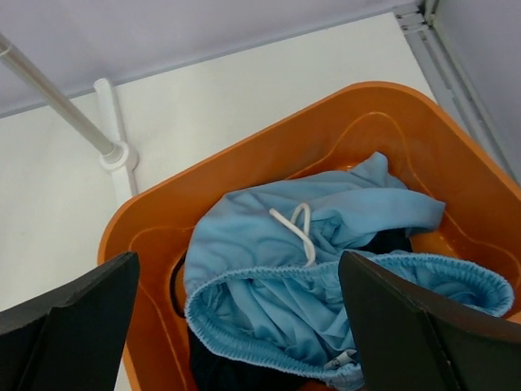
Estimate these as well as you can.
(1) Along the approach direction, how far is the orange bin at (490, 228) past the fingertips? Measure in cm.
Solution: 14.4 cm
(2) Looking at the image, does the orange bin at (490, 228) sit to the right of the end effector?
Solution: yes
